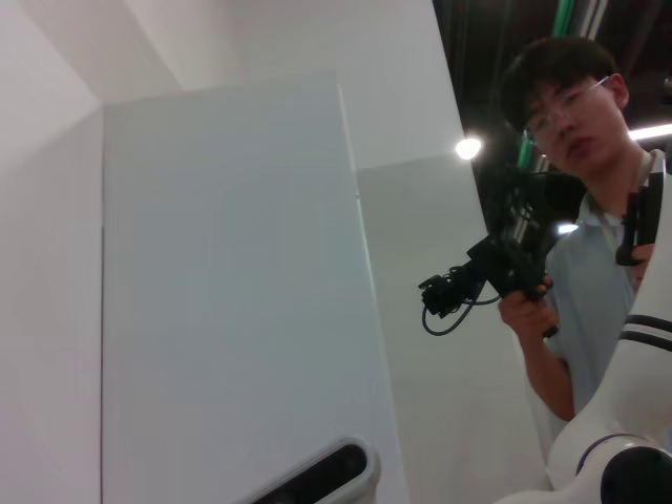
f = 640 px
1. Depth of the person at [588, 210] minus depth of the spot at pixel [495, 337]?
-86.7 cm
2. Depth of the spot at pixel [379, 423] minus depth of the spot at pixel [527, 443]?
-95.6 cm
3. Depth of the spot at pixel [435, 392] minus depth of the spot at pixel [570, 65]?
90.7 cm
